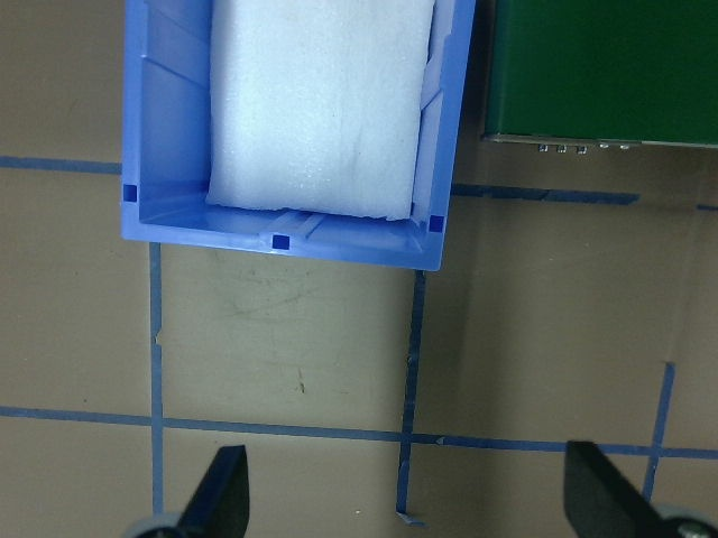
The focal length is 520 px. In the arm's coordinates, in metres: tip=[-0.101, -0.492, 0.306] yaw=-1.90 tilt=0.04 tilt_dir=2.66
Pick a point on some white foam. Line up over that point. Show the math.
White foam: pixel (318, 79)
Where the gripper would land: (380, 283)
Error right in the picture ≈ -0.045 m
Error up in the picture ≈ 0.169 m
Picture right, in the arm's axes = (cos(yaw), sin(yaw)) = (cos(-1.90), sin(-1.90)) = (-0.323, -0.946)
Picture up, in the arm's axes = (-sin(yaw), cos(yaw)) = (0.946, -0.323)
Move = error right · picture right + error up · picture up = -0.045 · (-0.323, -0.946) + 0.169 · (0.946, -0.323) = (0.174, -0.012) m
Goal = tip + move = (-0.101, -0.492) + (0.174, -0.012) = (0.073, -0.504) m
Distance to move = √(0.174² + (-0.012)²) = 0.174 m
Lined up before moving (within 0.02 m)? 0.174 ≥ 0.02, so no
